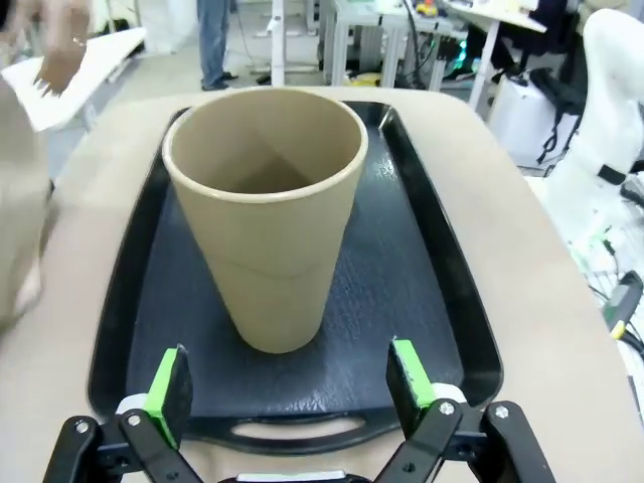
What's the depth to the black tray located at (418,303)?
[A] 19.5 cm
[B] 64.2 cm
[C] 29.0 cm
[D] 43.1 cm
C
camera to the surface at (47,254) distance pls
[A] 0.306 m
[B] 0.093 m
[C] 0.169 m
A
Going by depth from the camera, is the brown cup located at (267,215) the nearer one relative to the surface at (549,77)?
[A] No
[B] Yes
B
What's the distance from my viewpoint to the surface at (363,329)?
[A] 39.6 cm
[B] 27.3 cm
B
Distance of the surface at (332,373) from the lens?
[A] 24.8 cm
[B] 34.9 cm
A
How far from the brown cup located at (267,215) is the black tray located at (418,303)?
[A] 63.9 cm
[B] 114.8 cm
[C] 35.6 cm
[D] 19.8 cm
D
